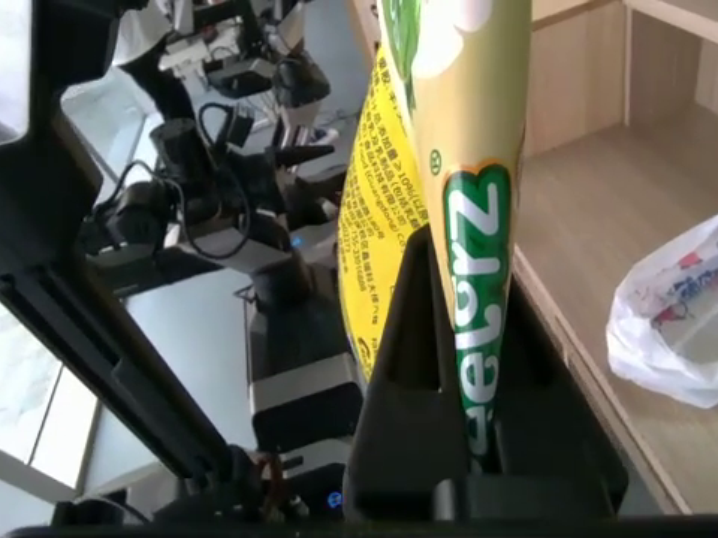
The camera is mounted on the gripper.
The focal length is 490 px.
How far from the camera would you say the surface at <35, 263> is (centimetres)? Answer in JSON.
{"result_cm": 30.9}
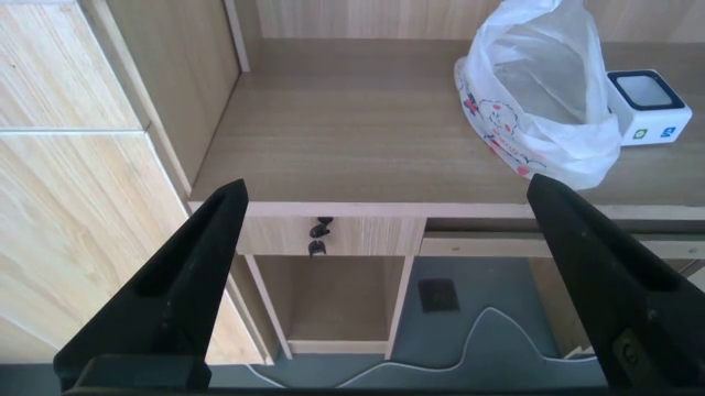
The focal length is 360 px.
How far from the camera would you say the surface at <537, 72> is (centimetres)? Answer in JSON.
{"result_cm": 61.5}
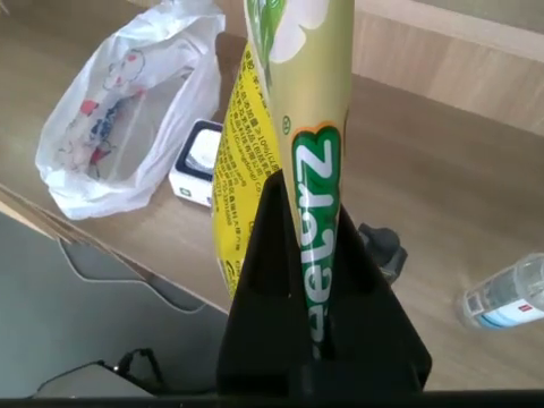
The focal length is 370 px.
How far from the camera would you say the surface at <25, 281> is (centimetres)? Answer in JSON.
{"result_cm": 121.8}
